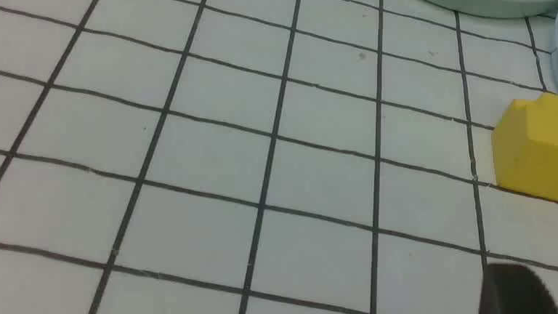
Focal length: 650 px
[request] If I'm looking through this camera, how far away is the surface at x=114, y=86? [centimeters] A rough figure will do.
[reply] It's roughly 29 cm from the lens.
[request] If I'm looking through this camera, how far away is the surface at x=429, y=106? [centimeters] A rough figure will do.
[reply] It's roughly 33 cm from the lens.
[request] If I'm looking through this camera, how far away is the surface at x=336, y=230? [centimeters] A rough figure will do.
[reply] It's roughly 26 cm from the lens.
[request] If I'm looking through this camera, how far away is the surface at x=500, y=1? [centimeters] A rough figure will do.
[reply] It's roughly 38 cm from the lens.
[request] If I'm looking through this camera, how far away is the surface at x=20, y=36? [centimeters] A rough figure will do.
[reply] It's roughly 30 cm from the lens.
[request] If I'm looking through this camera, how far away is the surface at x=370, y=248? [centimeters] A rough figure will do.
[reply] It's roughly 26 cm from the lens.
